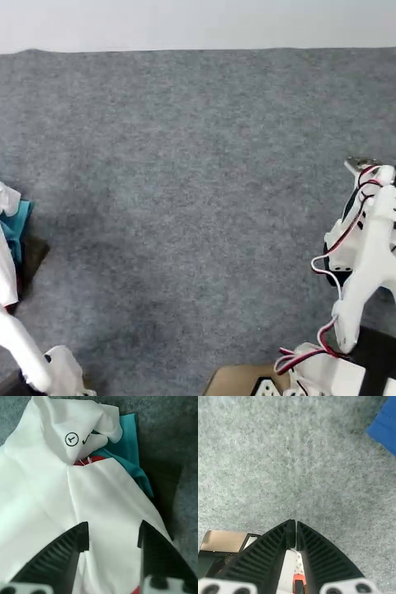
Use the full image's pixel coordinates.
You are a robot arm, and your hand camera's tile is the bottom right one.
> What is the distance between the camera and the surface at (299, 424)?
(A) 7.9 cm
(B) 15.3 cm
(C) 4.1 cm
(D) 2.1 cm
B
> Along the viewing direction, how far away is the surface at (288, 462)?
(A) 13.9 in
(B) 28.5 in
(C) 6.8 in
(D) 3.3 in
C
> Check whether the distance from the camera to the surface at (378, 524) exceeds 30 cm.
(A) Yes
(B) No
B
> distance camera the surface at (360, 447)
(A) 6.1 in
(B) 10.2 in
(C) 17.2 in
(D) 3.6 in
A
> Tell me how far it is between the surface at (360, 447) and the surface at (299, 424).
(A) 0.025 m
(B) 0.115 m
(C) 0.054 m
C
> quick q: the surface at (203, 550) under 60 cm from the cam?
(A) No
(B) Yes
B
